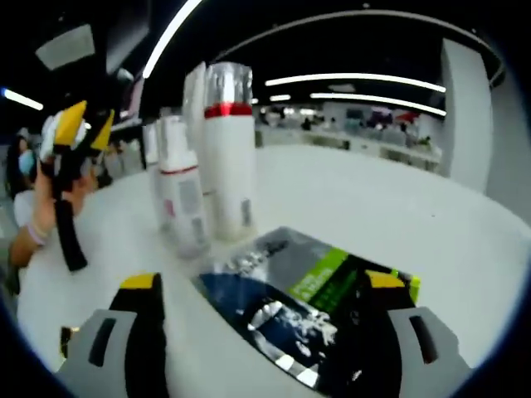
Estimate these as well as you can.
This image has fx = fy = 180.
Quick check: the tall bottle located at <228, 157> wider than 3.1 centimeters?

yes

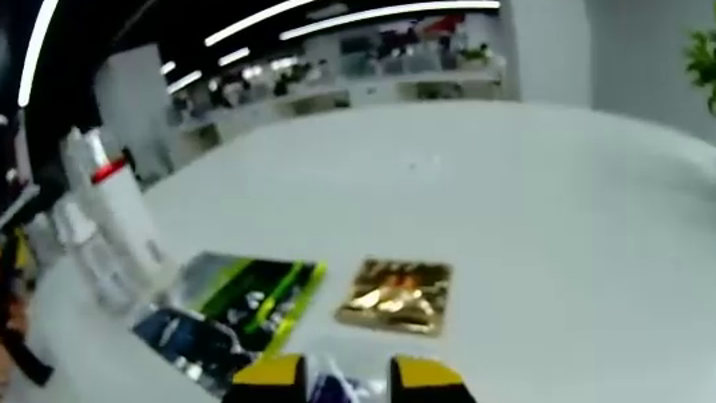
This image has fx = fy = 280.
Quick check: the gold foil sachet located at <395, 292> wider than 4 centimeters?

yes

